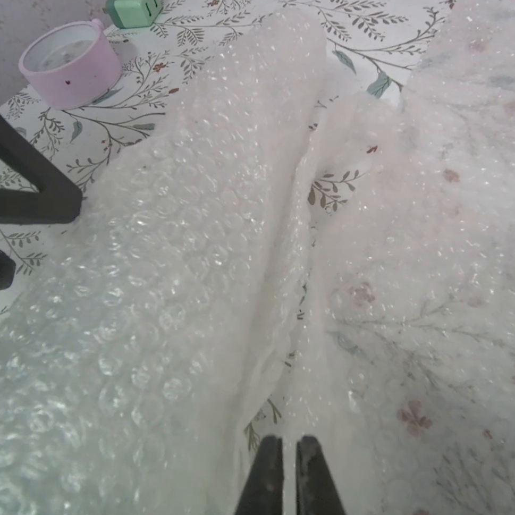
how far ahead of the gripper tips is the pink cup at (x=72, y=68) along its axis
No need to be exact.
296 mm
Work out how much the end effector should move sideways and vertically to point at the pink cup at (x=72, y=68). No need to be exact.
left 200 mm, up 86 mm
